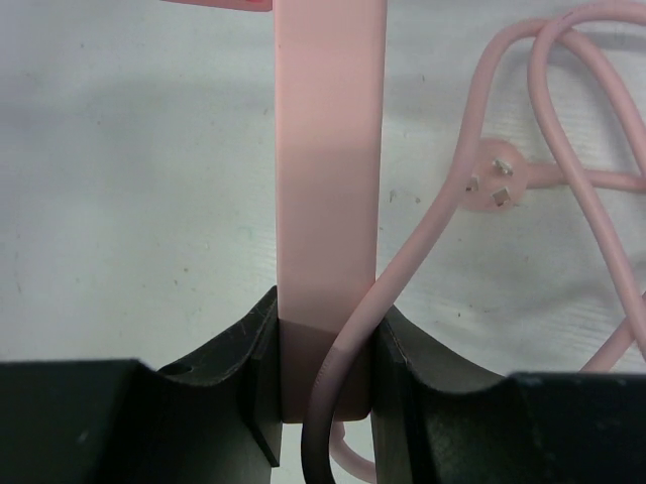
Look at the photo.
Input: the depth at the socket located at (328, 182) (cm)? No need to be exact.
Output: 10 centimetres.
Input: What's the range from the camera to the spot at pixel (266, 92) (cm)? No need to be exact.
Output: 25 centimetres.
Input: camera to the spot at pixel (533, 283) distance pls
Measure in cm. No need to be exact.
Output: 20 centimetres.
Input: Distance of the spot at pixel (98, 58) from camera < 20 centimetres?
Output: No.
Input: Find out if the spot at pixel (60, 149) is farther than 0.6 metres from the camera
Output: No.
